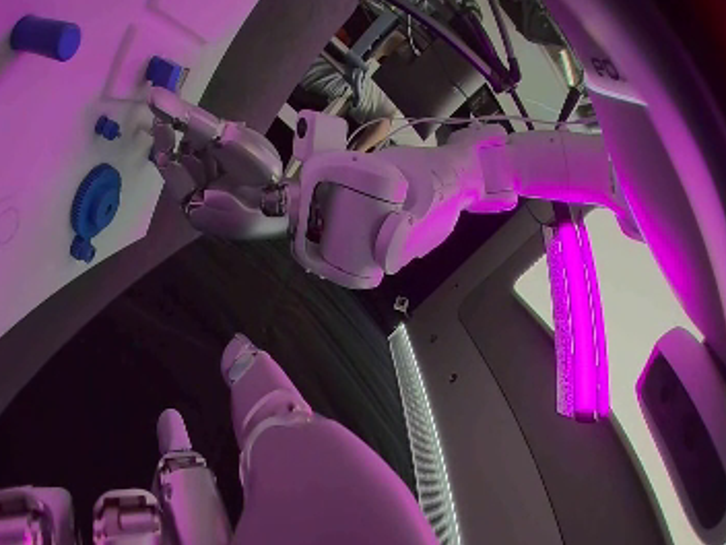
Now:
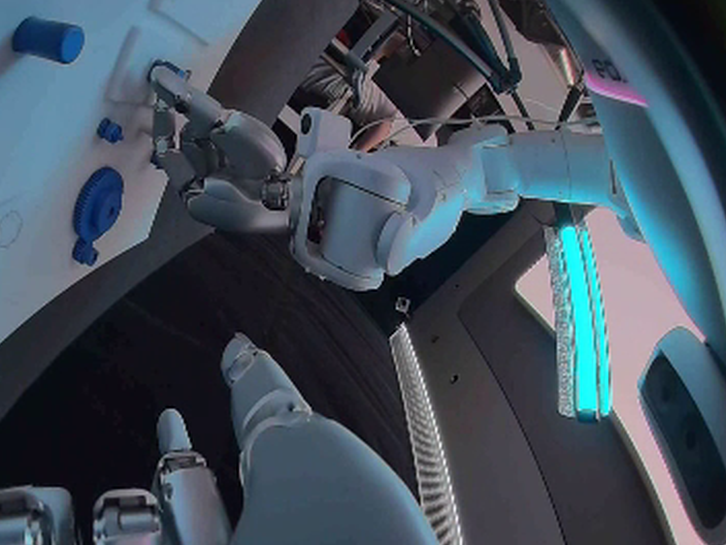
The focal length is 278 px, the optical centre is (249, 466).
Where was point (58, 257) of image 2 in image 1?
[56, 253]
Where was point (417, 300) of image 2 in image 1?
[416, 299]
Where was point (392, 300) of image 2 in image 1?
[391, 299]
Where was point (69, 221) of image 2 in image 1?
[66, 218]
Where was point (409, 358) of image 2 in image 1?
[407, 356]
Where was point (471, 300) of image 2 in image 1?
[470, 299]
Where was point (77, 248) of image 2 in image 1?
[74, 245]
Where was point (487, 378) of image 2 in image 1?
[486, 378]
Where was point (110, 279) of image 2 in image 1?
[108, 276]
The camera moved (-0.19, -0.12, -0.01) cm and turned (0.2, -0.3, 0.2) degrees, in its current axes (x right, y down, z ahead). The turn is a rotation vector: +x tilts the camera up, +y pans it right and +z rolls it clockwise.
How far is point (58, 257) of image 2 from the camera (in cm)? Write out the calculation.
Same point in image 1: (56, 253)
Lens distortion: too large to triangulate
Depth by eye ≈ 19.6 cm
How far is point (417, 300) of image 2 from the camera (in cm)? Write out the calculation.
Same point in image 1: (416, 299)
Lens distortion: too large to triangulate
Depth by eye ≈ 219.3 cm
